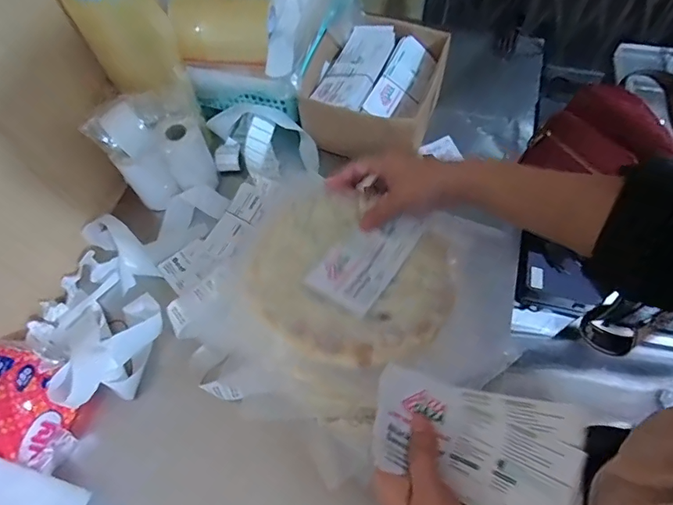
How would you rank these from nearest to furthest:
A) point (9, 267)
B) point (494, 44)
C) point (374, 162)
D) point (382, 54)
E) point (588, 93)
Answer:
point (374, 162)
point (9, 267)
point (588, 93)
point (382, 54)
point (494, 44)

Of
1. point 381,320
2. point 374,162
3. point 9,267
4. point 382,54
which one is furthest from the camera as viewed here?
point 382,54

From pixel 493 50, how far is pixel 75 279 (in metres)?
0.779

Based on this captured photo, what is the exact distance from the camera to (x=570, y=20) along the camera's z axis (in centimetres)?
108.8

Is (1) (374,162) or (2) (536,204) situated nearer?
(2) (536,204)

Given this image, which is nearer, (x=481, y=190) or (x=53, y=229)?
(x=481, y=190)

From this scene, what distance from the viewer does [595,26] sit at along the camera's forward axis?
1.088 m

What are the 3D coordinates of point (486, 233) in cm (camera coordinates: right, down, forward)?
(15.6, -2.0, 45.9)

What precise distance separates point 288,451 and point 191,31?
56.0 centimetres

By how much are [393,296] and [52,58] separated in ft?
1.617

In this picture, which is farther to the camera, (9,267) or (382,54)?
(382,54)

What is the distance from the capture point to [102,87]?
57.8 centimetres

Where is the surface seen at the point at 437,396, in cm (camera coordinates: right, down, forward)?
(7.7, 11.0, 33.8)

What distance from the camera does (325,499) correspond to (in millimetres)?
462

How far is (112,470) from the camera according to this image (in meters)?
0.535

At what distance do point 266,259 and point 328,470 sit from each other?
237 mm

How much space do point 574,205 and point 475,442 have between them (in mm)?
215

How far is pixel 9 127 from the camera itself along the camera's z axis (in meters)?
0.487

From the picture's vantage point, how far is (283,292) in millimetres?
393

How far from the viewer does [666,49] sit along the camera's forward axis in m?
0.695

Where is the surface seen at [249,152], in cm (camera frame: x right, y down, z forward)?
(-13.2, -15.1, 67.3)

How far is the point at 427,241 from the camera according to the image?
44.3cm

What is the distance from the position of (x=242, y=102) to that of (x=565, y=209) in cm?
49.9
